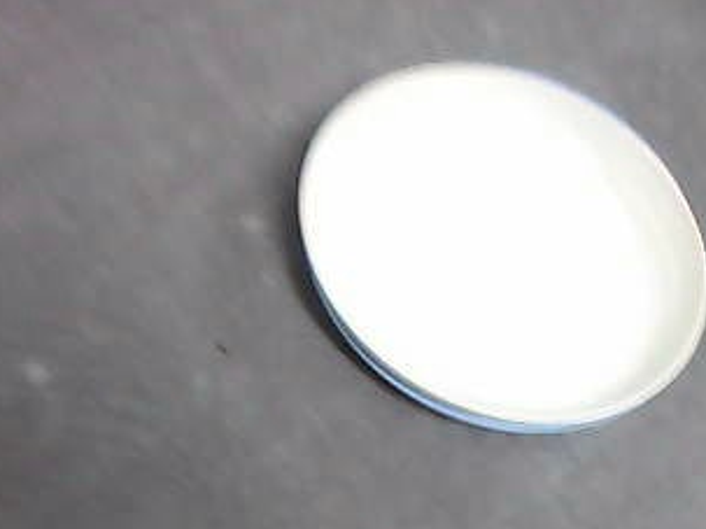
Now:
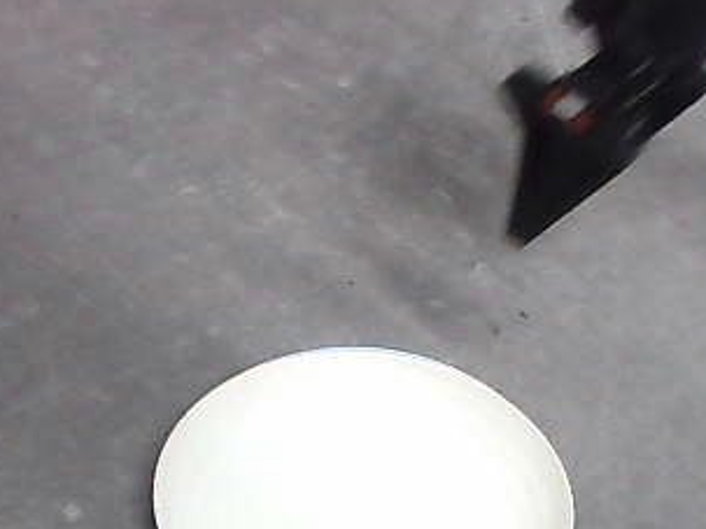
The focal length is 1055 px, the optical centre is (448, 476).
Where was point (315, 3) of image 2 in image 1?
out of view
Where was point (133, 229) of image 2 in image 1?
[99, 4]
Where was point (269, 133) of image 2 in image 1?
out of view
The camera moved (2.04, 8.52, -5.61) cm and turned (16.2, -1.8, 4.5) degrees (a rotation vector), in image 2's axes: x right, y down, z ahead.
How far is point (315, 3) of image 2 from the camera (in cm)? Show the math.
Same point in image 1: out of view, so can't triangulate
Estimated depth ≈ 83.4 cm
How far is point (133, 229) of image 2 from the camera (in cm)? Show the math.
Same point in image 1: (99, 4)
Lens distortion: small
With the camera's turn undone = (99, 4) rotated by (-16.2, 1.8, -4.5) degrees = (138, 356)
Shift in y = 356 - 229 = 127 px
Pixels from centre = 356 - 476 = -120 px
Depth = (focal length × move down - pixels from centre × move ahead) / shift = (1055 × 8.52 - (-120) × (-5.61)) / 127 = (8988.6 - 673.2) / 127 = 8315.4 / 127 = 65.5 cm
